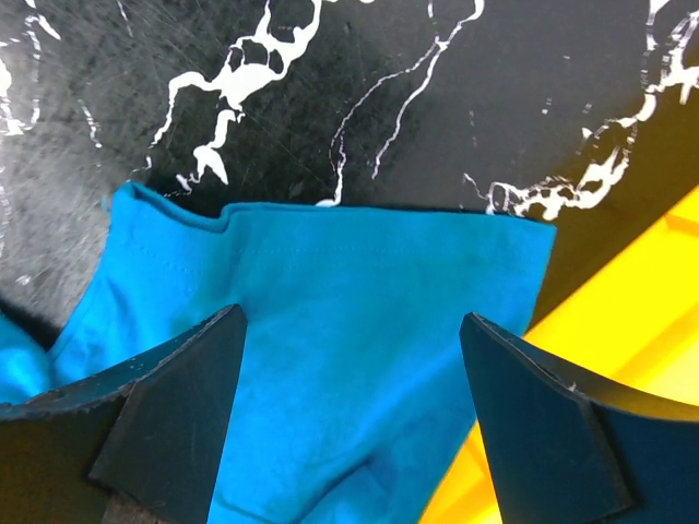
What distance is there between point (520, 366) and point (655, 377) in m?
0.07

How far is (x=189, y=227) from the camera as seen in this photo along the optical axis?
0.442 ft

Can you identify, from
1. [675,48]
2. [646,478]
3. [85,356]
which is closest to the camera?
[646,478]

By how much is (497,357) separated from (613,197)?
0.12 metres

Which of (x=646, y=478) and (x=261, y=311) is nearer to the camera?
(x=646, y=478)

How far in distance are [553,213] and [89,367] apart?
0.18m

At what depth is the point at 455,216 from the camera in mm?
163

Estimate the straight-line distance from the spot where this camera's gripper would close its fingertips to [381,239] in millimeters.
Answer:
33

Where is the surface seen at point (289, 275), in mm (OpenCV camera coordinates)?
(-23, 3, 154)

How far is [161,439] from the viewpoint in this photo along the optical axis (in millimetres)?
87

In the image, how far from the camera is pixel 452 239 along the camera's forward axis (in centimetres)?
16.6

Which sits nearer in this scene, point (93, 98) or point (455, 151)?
point (93, 98)

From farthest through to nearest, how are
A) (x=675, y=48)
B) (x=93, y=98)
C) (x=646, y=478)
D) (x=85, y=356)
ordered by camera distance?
(x=675, y=48) → (x=85, y=356) → (x=93, y=98) → (x=646, y=478)

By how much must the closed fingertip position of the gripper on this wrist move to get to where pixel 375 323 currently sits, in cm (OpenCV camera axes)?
(1.0, 0.3, 2.1)

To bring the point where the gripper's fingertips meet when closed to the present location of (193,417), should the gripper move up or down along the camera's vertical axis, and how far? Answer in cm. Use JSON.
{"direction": "down", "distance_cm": 1.8}

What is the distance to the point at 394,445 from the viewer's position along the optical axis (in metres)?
0.19

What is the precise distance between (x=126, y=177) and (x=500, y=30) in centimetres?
13.1

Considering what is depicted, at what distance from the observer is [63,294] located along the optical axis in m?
0.14

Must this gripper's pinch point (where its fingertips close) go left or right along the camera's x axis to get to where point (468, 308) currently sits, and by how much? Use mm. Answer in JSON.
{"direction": "right", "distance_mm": 49}

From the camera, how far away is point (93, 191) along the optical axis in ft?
0.42

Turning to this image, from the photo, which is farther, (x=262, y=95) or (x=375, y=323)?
(x=375, y=323)

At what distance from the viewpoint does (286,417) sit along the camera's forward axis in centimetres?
17.5

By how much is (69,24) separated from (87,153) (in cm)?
3.3

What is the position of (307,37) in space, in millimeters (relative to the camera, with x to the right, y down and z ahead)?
(-14, -69, 129)

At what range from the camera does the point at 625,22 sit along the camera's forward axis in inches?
6.06

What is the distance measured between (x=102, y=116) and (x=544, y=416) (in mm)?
137

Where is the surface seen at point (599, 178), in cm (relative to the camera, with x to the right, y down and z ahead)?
(10.2, -3.7, 17.6)
